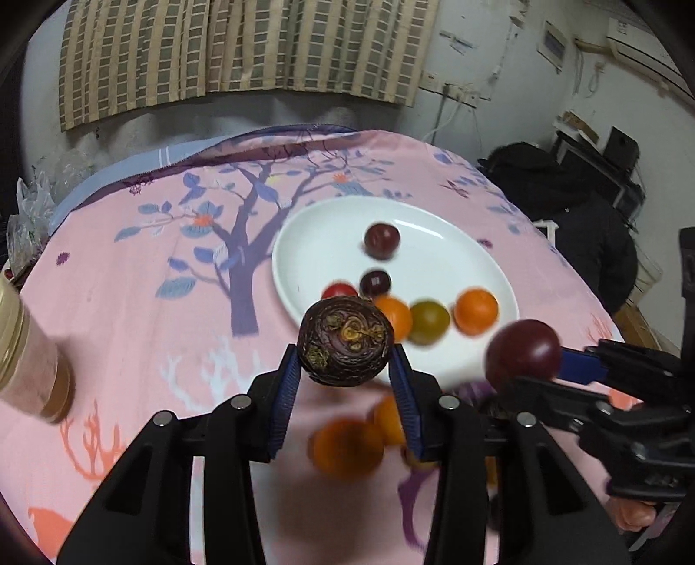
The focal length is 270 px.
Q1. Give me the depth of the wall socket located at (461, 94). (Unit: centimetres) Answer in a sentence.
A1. The depth is 90.8 centimetres.

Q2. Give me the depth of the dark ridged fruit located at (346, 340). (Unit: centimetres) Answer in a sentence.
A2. The depth is 10.8 centimetres.

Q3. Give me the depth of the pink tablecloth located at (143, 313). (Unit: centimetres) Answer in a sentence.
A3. The depth is 19.3 centimetres.

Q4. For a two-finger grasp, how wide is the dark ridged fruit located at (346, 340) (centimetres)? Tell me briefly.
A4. Something like 4.1 centimetres.

